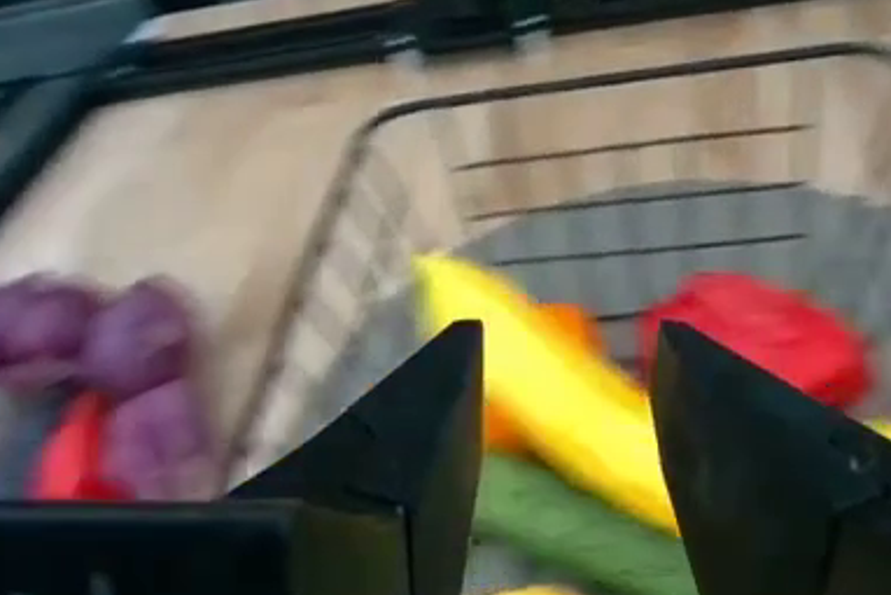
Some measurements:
1. For the basket at [773, 166] to come early in a sideways sweep across the picture, which side should the sweep start on, left or right?
right
2. Is the claim 'the basket at [773, 166] is not on the right side of the photo' correct?
no
